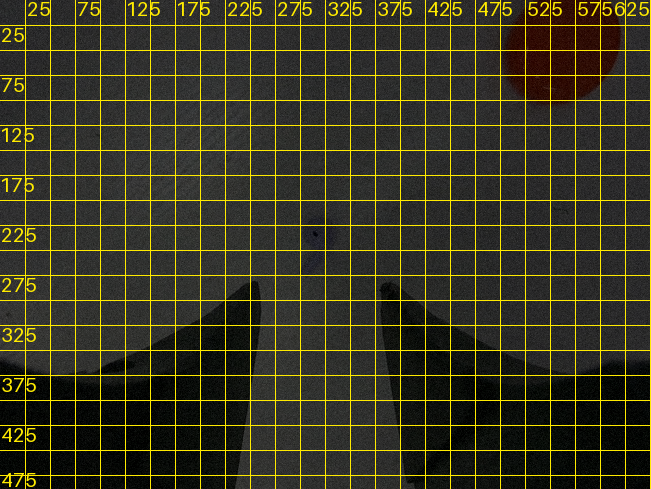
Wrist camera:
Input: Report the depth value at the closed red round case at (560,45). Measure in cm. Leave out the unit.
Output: 17.3
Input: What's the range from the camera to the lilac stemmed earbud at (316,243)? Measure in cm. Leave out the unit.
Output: 20.4
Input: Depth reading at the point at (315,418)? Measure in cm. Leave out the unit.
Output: 23.6
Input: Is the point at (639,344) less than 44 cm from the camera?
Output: Yep.
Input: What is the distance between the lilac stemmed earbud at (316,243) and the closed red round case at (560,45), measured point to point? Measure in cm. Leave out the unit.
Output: 14.2
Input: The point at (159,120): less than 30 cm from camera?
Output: Yep.
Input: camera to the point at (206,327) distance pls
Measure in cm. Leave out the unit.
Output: 9.9
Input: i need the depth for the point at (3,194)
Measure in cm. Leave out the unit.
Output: 21.1
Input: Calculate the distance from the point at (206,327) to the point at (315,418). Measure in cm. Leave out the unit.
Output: 16.2
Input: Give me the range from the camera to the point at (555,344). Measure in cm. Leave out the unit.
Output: 22.4
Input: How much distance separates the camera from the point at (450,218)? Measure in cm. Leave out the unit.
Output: 20.9
